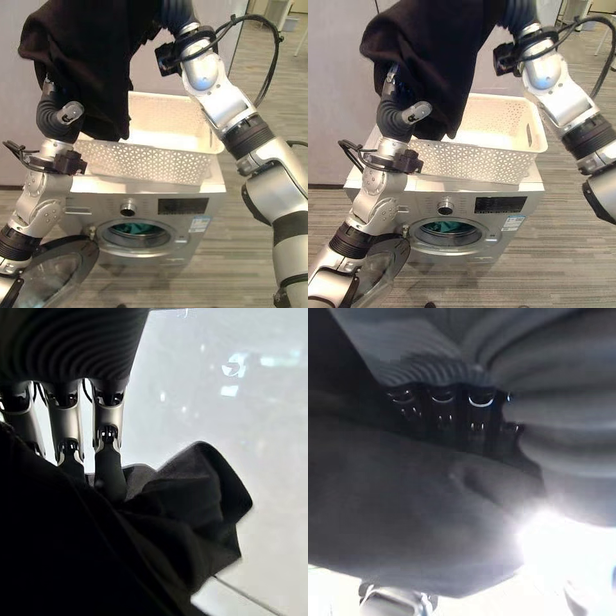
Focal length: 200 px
Would the point at (30, 369) be farther from the viewpoint than the point at (194, 377)?
Answer: no
Would the point at (10, 423) be farther from the viewpoint than the point at (228, 512)?
Answer: no
Would the point at (46, 380) be farther from the viewpoint than the point at (30, 387)?
Answer: no
What's the range from the camera to the point at (82, 330) (mm)? Digits only.
Answer: 49
